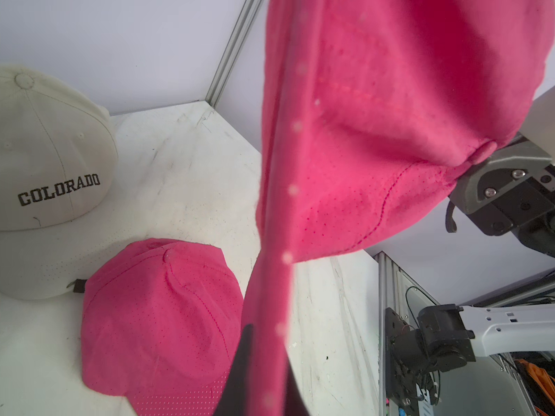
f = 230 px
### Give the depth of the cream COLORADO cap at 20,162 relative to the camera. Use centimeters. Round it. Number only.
22

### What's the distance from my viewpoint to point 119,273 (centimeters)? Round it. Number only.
23

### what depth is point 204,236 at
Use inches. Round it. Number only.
16

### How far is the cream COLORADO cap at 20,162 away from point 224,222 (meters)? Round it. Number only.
0.30

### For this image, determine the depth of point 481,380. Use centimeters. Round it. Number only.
68

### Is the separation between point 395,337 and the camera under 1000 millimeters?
Yes

